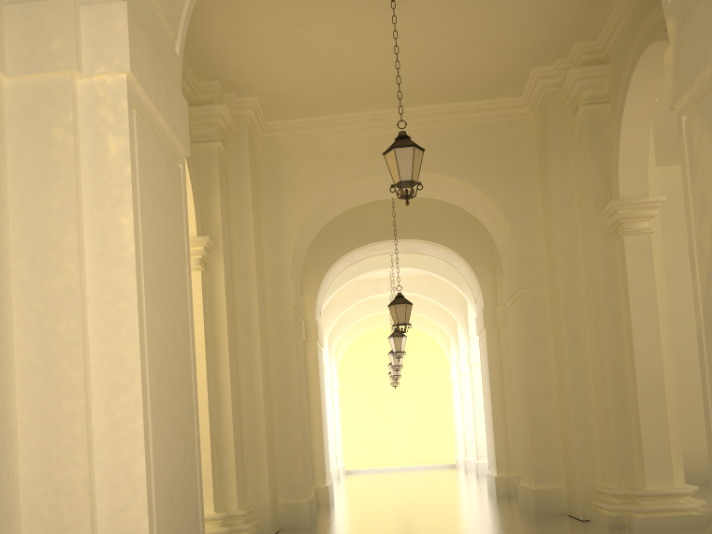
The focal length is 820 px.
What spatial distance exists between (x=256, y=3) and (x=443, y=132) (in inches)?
176

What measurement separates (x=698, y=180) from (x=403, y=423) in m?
34.1

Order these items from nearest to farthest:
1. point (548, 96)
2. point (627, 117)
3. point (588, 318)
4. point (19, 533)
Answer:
point (19, 533)
point (627, 117)
point (588, 318)
point (548, 96)

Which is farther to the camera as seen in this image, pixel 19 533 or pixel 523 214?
pixel 523 214

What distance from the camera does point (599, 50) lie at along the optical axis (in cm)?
1206

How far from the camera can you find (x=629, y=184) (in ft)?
36.7

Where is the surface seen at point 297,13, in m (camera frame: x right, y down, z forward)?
(-0.72, -3.06, 10.59)

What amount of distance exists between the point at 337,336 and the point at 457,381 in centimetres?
621

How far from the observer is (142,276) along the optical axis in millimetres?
4883

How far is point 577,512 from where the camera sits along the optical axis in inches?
461

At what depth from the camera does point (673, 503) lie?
10.3m

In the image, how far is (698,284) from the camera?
19.3ft

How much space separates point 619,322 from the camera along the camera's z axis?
11266 millimetres

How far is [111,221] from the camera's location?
4806mm

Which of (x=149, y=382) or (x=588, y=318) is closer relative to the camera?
(x=149, y=382)

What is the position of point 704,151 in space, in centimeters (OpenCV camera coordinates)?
(230, -74, 574)

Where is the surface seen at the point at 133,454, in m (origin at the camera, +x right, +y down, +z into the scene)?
(-1.27, 1.06, 4.52)

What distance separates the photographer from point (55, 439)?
4.45 metres

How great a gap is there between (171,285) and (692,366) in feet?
47.4

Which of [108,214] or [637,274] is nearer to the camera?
[108,214]

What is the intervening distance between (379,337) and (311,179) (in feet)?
87.6

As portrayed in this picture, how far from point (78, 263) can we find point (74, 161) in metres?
0.59

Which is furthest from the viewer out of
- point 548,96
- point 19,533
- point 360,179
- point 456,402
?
point 456,402
